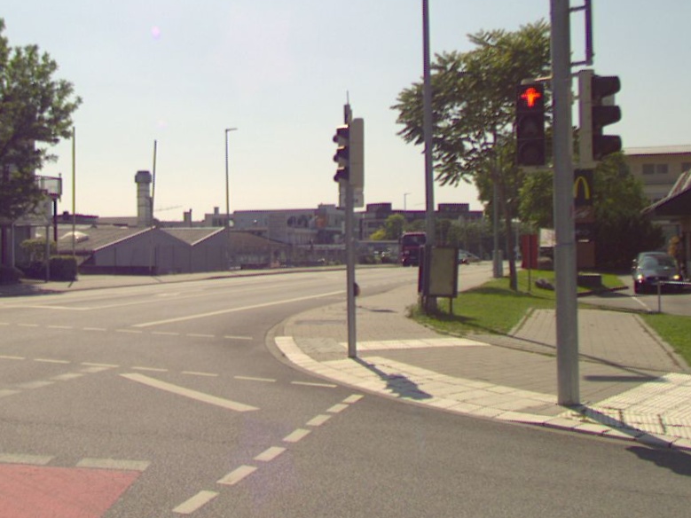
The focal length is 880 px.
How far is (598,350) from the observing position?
40.3 feet

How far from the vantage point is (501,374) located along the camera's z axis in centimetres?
1050

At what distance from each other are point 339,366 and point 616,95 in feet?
14.6

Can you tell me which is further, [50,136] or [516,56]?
[50,136]

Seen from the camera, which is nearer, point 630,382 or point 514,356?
point 630,382

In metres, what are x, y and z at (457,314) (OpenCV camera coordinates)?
(1.93, 0.95, 16.85)

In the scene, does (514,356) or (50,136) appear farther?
(50,136)

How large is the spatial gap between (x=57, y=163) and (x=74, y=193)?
320 cm

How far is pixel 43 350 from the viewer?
1190 cm

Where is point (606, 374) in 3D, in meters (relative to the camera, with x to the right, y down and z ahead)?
(2.72, 1.20, 10.43)

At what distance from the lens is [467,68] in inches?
1206

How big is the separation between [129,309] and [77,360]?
9.65 metres

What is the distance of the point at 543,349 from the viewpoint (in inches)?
482

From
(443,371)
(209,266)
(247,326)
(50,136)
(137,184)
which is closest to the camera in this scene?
(443,371)

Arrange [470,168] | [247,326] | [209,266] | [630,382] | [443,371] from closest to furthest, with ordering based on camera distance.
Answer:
1. [630,382]
2. [443,371]
3. [247,326]
4. [470,168]
5. [209,266]

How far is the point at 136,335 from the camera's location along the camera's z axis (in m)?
14.2

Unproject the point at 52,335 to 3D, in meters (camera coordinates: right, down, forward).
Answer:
(-4.69, 1.24, 13.77)

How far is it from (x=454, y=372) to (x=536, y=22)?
2244cm

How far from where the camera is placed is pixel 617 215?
64069 millimetres

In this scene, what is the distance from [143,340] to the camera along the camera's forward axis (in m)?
13.6

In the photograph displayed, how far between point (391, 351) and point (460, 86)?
18478 millimetres

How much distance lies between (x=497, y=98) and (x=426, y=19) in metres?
12.6

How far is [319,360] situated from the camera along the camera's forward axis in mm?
11644
